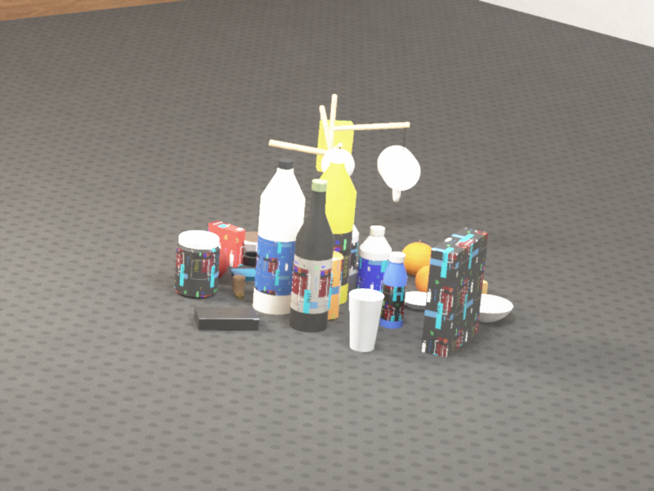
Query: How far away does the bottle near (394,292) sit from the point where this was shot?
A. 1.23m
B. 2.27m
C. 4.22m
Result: C
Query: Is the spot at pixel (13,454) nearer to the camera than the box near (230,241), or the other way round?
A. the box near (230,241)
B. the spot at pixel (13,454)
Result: B
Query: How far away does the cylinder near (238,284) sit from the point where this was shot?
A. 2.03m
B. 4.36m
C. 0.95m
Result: B
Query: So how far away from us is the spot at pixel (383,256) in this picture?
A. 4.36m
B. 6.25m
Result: A
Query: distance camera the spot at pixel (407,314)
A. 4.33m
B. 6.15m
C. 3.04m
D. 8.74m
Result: A
